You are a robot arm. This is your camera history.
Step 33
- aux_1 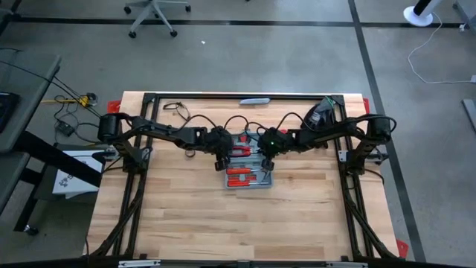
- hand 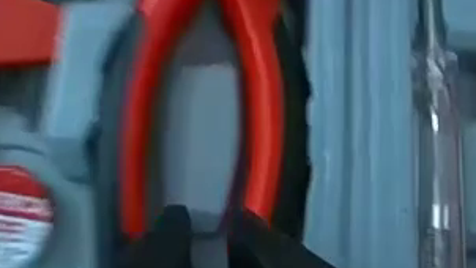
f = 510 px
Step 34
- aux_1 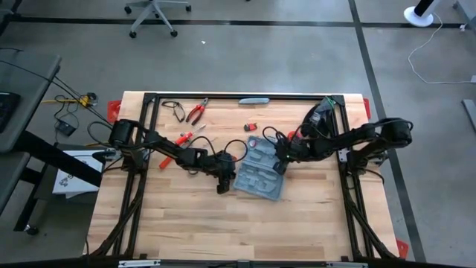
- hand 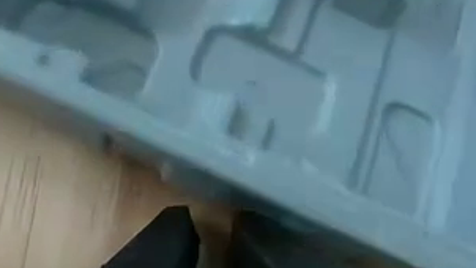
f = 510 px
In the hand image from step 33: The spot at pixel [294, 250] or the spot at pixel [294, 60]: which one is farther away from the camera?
The spot at pixel [294, 60].

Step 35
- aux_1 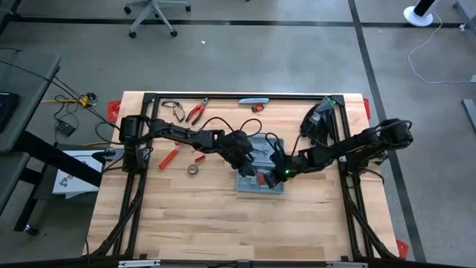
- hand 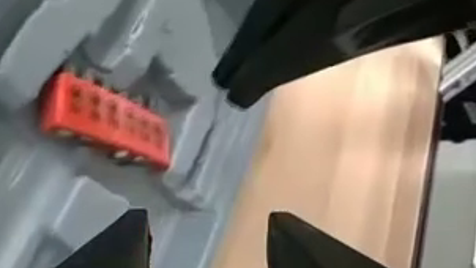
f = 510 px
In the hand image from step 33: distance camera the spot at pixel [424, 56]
6.2 inches.

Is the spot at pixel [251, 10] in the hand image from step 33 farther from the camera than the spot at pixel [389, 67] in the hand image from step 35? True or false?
False.

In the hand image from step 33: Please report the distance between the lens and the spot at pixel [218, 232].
5.7 inches.

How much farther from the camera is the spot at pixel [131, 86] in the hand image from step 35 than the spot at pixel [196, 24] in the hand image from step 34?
3.0 inches.

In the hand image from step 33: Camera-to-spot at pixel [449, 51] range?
6.3 inches.

